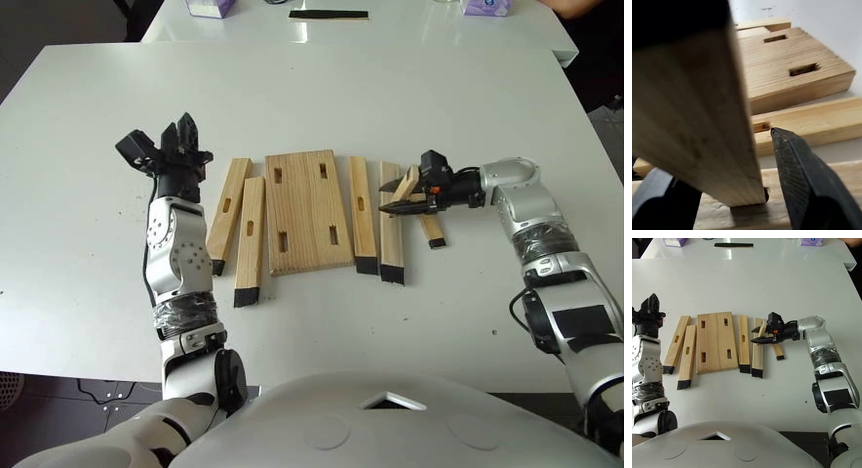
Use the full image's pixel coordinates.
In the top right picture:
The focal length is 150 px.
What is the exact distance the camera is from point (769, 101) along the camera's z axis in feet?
0.51

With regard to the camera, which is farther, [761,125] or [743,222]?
[761,125]

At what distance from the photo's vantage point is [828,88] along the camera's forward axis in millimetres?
167

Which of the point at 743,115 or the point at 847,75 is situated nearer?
the point at 743,115

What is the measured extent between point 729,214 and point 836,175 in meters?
0.07

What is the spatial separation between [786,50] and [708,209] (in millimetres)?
201

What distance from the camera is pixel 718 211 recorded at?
9.2 cm

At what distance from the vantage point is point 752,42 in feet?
0.75

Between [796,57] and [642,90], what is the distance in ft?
0.63

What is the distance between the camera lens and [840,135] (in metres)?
0.13

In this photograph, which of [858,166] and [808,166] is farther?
[858,166]

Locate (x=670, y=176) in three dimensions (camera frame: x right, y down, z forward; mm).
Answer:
(-32, 26, 60)

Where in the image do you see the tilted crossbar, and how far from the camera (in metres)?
(682, 110), 0.034 metres

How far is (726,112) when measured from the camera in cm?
3.6

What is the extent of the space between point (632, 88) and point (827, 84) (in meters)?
0.18

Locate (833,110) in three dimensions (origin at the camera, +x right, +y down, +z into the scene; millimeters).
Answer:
(81, -5, 139)

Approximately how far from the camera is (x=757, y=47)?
8.51 inches

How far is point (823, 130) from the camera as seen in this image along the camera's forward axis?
0.413ft
